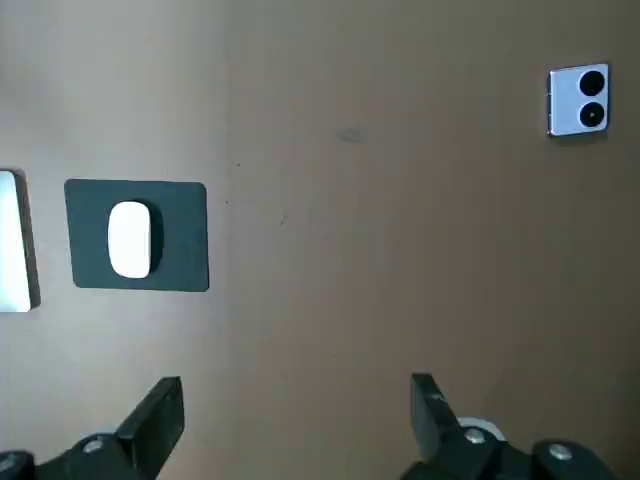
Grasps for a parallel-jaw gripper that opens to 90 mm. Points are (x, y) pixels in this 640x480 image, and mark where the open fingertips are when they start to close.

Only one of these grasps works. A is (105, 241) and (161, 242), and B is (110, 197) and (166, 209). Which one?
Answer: A

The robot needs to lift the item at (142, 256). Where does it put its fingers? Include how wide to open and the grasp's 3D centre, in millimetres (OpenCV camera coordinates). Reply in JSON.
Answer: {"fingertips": [[106, 237], [160, 239]], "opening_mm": 81, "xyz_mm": [-276, -5, 566]}

